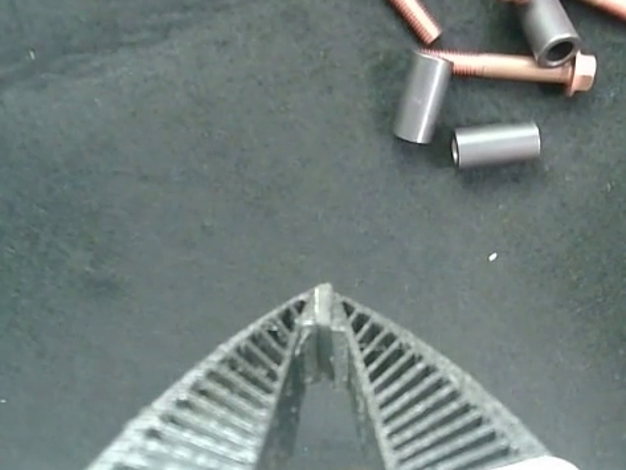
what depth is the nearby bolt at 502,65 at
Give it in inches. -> 9.6 in
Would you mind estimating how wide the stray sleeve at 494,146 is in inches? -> 0.6 in
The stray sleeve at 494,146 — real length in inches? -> 1.4 in
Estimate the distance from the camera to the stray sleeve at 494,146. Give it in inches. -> 9.6 in
